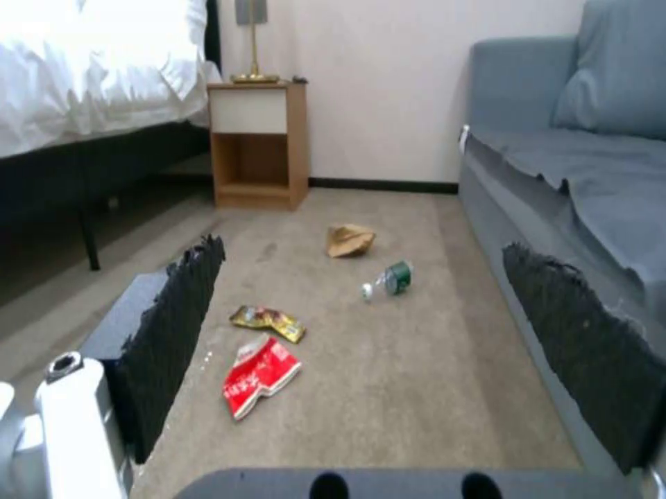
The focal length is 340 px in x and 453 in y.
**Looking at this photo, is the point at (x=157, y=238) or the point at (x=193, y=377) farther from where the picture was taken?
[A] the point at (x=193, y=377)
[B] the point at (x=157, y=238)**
B

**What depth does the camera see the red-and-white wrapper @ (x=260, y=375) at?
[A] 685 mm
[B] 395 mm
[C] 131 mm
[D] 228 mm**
A

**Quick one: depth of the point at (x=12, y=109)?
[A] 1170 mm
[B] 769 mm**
B

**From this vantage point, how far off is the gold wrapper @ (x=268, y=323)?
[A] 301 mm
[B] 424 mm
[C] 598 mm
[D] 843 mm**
D

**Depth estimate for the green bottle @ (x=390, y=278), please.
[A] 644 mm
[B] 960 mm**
B

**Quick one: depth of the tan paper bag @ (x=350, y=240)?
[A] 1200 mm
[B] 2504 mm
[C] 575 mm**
A

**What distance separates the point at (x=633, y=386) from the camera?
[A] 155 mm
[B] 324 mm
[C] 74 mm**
C

